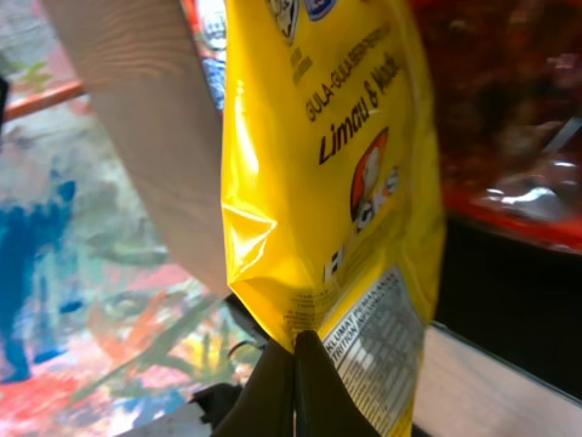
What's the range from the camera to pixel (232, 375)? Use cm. approx. 169.2 cm
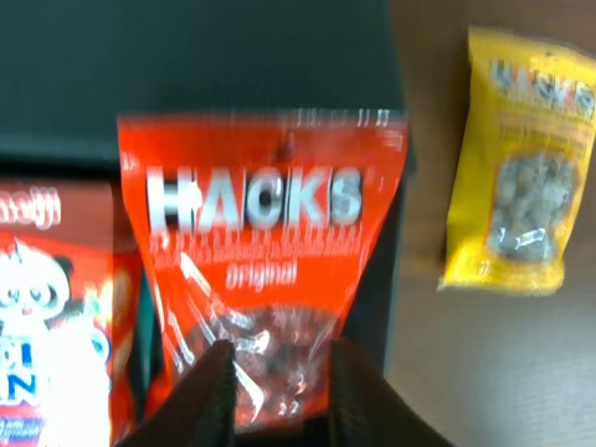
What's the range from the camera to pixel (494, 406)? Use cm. approx. 31.9 cm
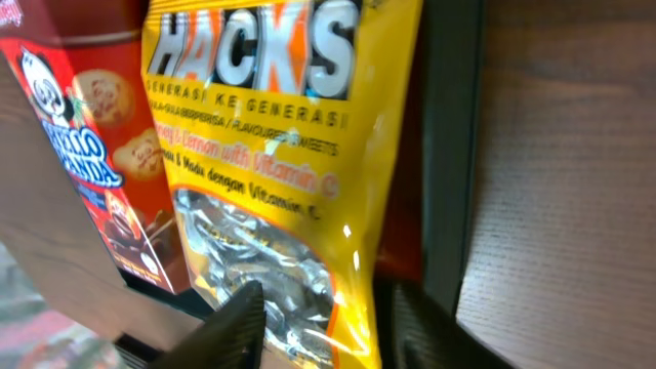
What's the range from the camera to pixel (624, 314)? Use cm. approx. 15.3 cm
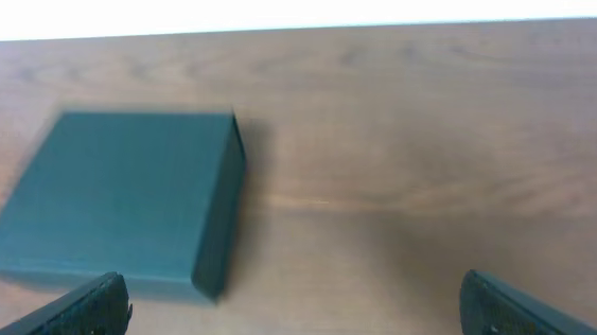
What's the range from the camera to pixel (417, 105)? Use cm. approx. 47.3 cm
